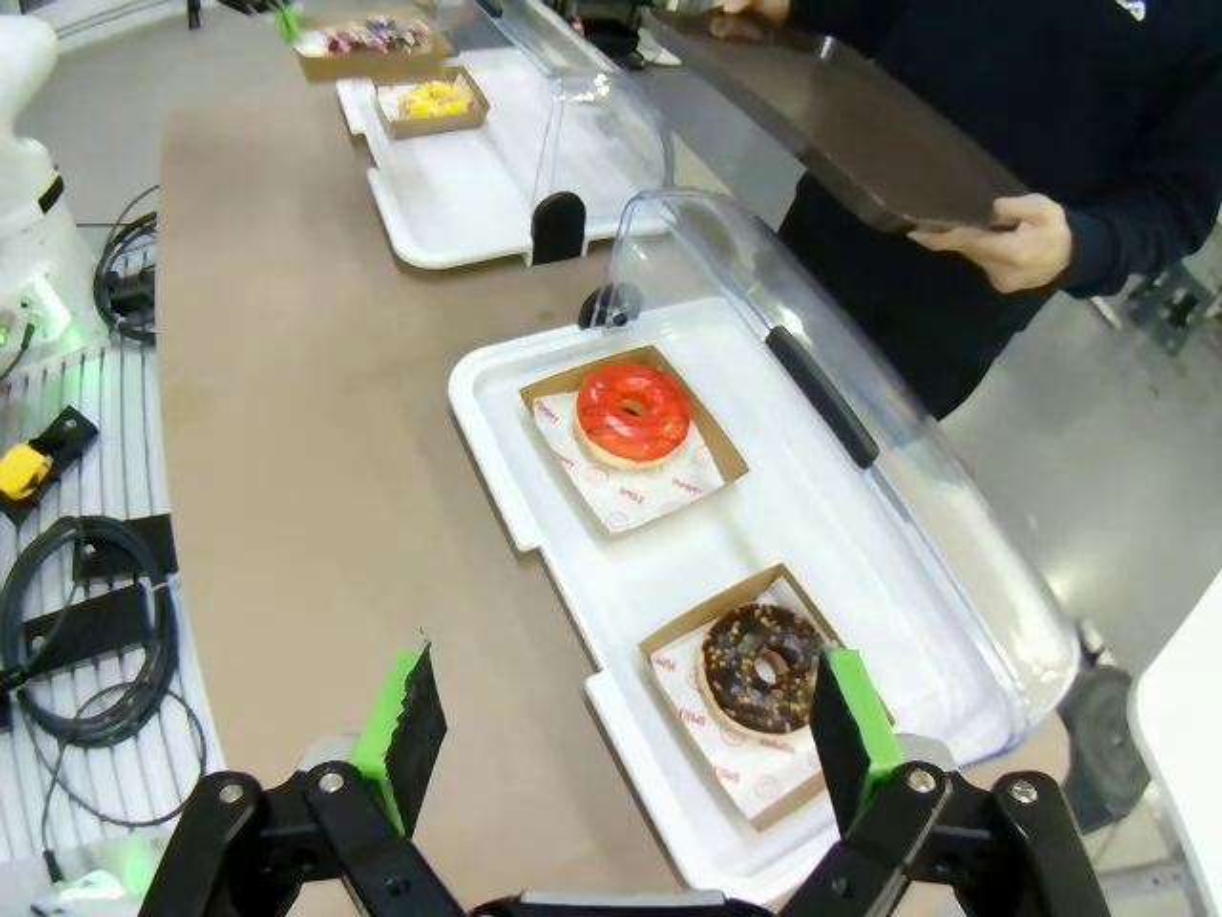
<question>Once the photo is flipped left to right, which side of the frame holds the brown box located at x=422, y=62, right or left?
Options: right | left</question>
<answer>right</answer>
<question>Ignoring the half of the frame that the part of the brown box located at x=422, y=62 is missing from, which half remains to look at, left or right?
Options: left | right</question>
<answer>left</answer>
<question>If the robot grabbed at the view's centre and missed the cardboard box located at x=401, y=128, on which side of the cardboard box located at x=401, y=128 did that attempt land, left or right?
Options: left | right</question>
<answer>right</answer>
